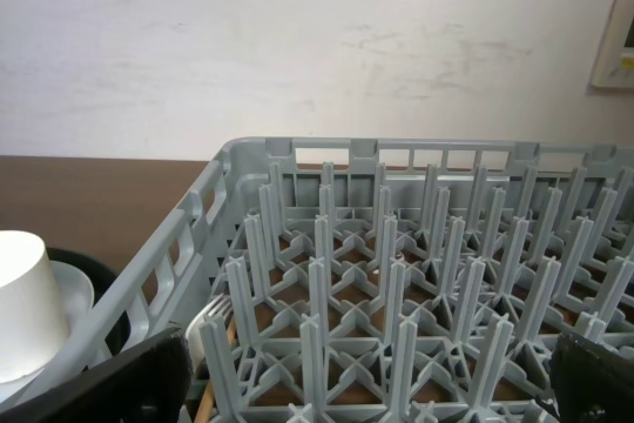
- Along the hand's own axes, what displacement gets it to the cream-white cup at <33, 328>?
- Left 0.224 metres, down 0.104 metres, forward 0.122 metres
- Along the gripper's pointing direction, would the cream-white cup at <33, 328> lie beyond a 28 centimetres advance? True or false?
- False
